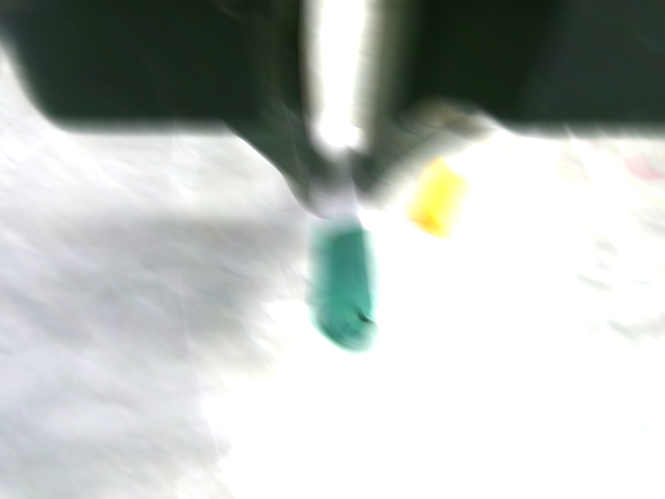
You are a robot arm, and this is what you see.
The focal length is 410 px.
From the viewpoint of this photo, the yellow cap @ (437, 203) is 17.8 centimeters away.
